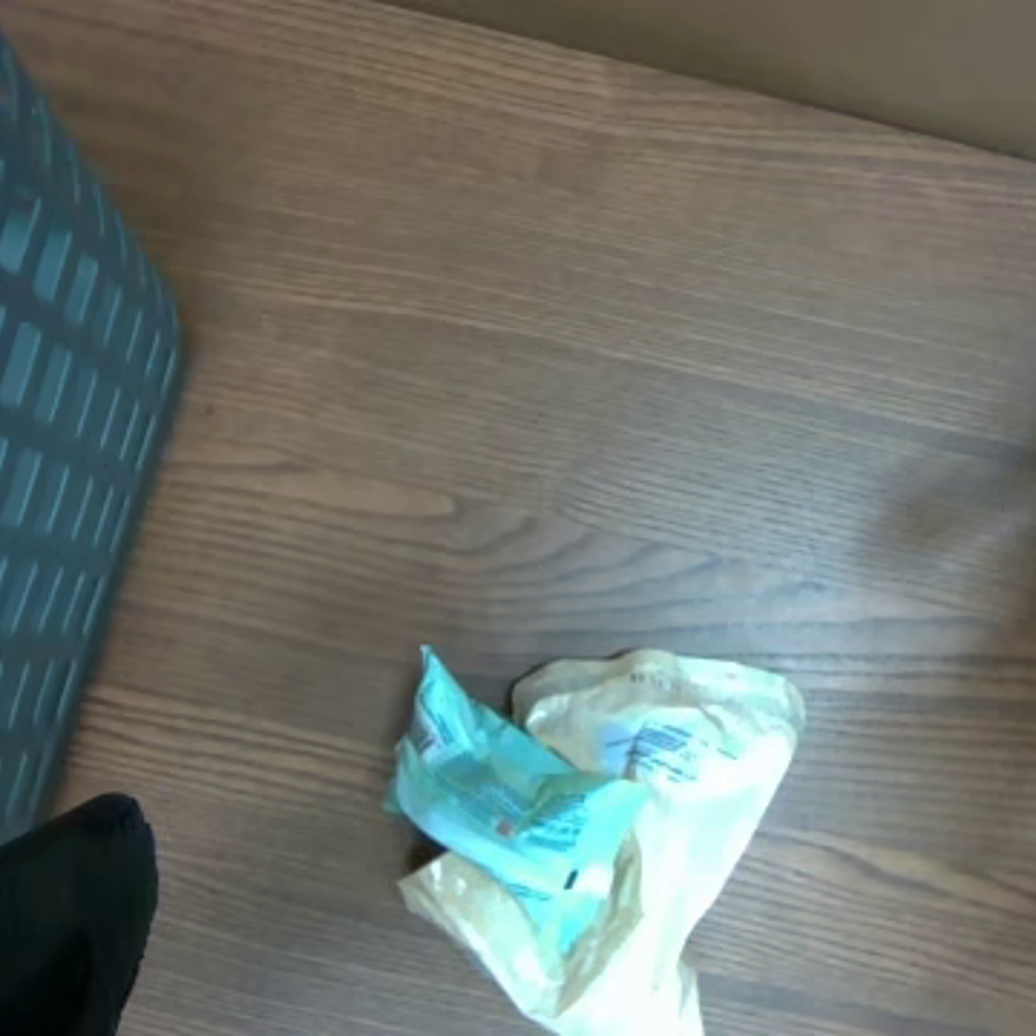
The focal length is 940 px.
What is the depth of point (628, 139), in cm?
49.6
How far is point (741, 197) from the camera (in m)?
0.496
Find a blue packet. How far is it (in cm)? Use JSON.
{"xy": [536, 818], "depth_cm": 37.1}
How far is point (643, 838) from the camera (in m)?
0.391
